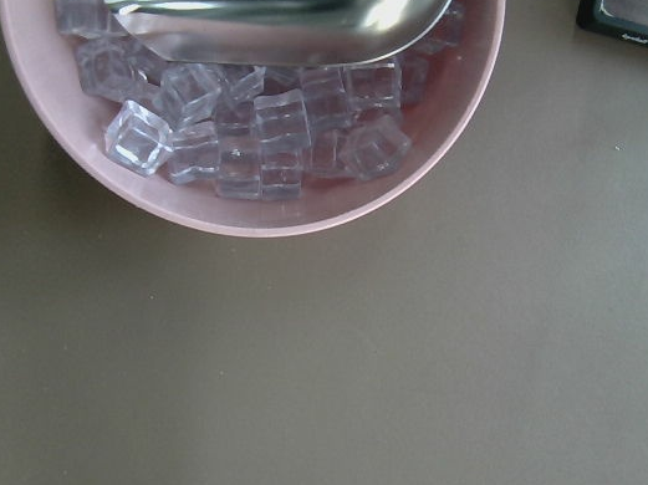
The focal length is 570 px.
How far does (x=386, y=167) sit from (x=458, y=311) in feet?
0.399

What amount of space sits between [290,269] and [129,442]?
0.436ft

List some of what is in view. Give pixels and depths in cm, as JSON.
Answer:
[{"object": "metal scoop", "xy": [290, 10], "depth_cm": 23.5}]

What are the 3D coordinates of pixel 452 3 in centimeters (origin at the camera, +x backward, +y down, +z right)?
(-26.5, -11.1, 5.9)

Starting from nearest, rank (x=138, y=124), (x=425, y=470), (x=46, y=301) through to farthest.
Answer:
1. (x=138, y=124)
2. (x=46, y=301)
3. (x=425, y=470)

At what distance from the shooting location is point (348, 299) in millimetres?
335

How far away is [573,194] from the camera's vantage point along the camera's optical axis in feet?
1.134

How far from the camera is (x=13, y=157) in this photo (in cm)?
31.3

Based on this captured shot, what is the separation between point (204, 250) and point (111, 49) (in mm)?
117

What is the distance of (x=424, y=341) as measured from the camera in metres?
0.341

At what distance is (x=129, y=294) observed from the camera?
0.323 meters

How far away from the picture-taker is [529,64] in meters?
0.340

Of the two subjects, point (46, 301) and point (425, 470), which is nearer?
point (46, 301)

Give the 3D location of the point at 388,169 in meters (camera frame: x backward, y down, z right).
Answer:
(-0.259, -0.033, 0.029)

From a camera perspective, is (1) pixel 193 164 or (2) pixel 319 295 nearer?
(1) pixel 193 164

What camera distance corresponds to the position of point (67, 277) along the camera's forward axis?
1.047ft

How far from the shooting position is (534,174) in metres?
0.343

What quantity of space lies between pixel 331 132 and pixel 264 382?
15.1 cm
